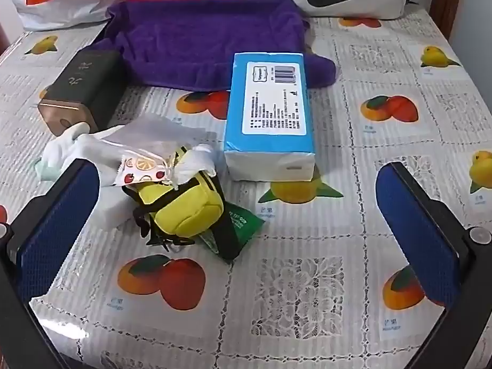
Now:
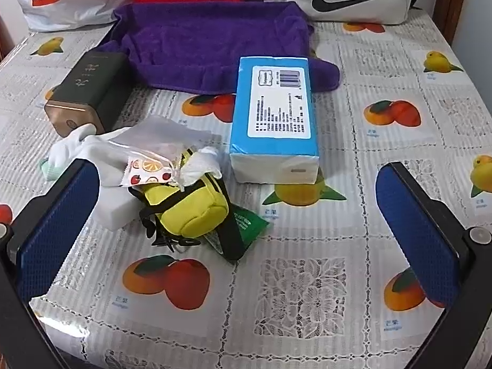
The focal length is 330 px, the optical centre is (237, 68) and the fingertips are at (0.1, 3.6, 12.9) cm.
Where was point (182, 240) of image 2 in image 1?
[177, 239]
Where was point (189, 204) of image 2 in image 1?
[183, 203]
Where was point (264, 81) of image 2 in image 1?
[258, 78]
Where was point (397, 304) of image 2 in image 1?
[395, 303]
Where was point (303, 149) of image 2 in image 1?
[299, 146]
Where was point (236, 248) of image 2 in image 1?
[231, 247]
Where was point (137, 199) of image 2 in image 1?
[131, 198]
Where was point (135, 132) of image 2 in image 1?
[129, 130]
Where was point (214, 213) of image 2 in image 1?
[209, 212]
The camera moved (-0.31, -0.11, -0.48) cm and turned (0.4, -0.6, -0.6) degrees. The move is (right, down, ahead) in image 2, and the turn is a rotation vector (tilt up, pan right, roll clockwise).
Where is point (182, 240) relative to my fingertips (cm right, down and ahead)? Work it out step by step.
In image 1: (177, 239)
Lens distortion: too large to triangulate
Depth by eye ≈ 28.1 cm
Right of the camera ≈ -5.2 cm
Down from the camera ≈ 16.4 cm
From the fingertips = (right, down, depth) - fingertips = (-5.2, 16.4, 28.1) - (0.1, 3.6, 12.9) = (-5.3, 12.8, 15.2) cm
Between the fingers? no
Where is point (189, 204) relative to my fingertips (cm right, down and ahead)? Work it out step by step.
In image 1: (183, 203)
Lens distortion: too large to triangulate
Depth by eye ≈ 27.0 cm
Right of the camera ≈ -4.2 cm
Down from the camera ≈ 11.9 cm
From the fingertips = (right, down, depth) - fingertips = (-4.2, 11.9, 27.0) - (0.1, 3.6, 12.9) = (-4.3, 8.3, 14.1) cm
Between the fingers? no
